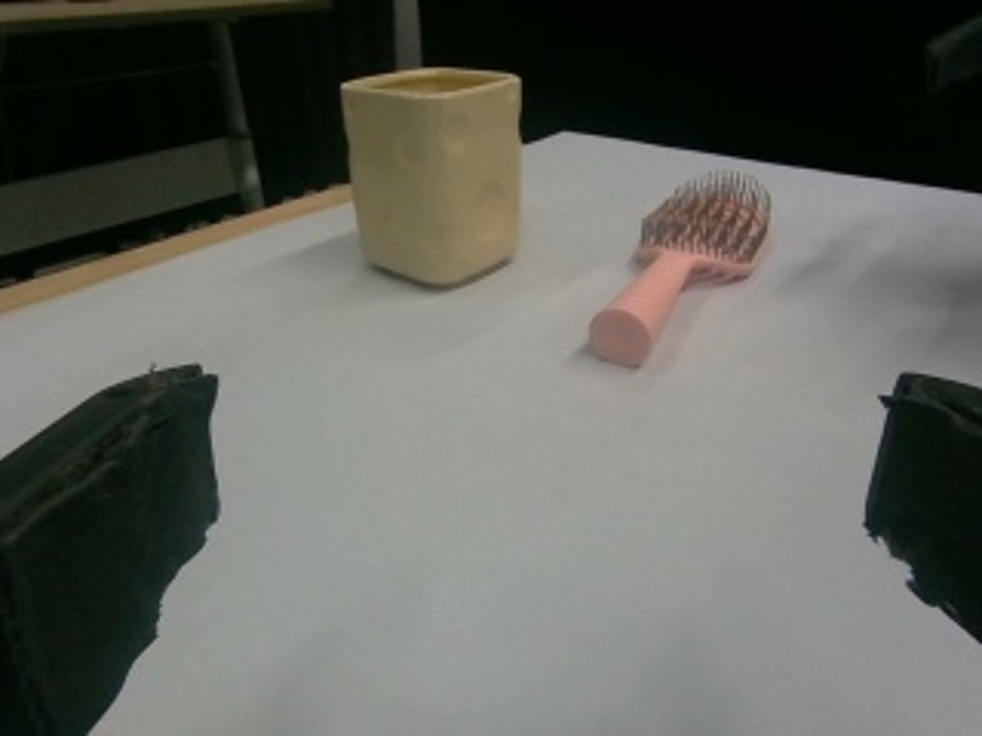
- Identify the one closer to the camera: the pink brush or the handle near [624, 326].
- The handle
- I want to know how far the cup is from the camera.
- Roughly 13.3 in
- teleop here, will the cup fit between the pads at 6 in open?
- Yes
- How far should the jaws open to grab the handle near [624, 326]?
- Roughly 1.0 in
